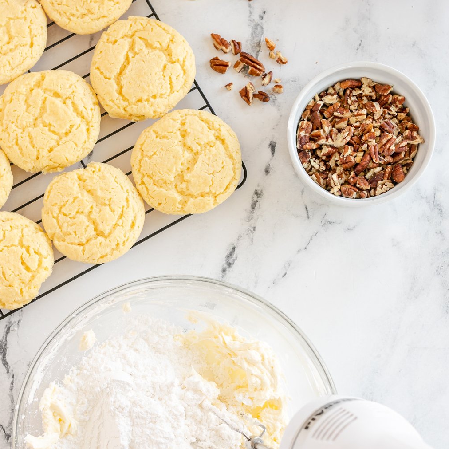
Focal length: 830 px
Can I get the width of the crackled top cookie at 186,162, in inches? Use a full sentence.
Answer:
The crackled top cookie at 186,162 is approximately 3 inches in width.
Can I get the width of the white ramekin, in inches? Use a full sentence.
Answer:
The white ramekin is approximately 4 inches in width.
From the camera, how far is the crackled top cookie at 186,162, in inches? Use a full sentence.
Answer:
The scene depth at the crackled top cookie at 186,162 is 24 inches.
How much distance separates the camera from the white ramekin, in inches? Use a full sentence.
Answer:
The picture puts the white ramekin at a depth of 24 inches.
